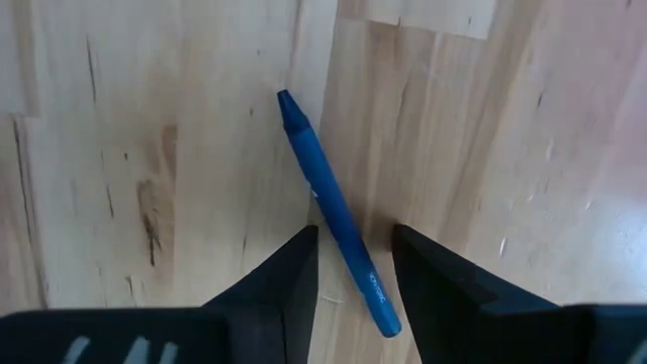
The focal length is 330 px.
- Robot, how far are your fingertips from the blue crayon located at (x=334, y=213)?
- Something like 15 mm.
